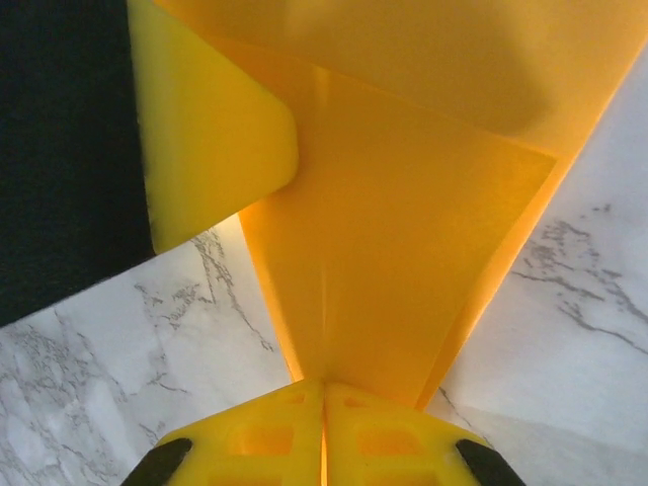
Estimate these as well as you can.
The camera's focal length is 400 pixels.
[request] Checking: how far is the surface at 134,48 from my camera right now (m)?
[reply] 0.051 m
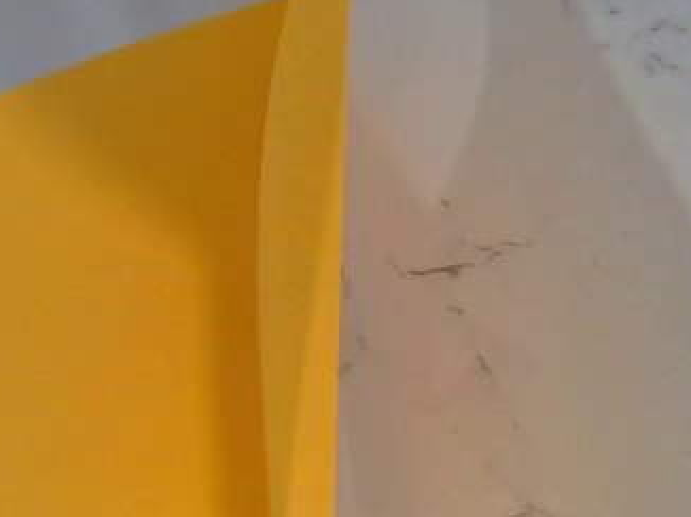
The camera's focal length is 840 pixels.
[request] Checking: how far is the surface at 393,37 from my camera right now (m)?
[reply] 0.147 m
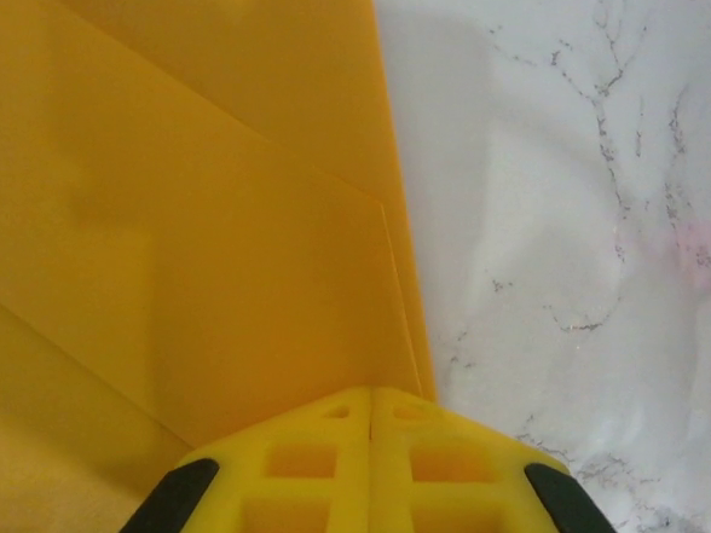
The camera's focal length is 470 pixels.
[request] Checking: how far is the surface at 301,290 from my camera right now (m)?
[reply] 0.081 m
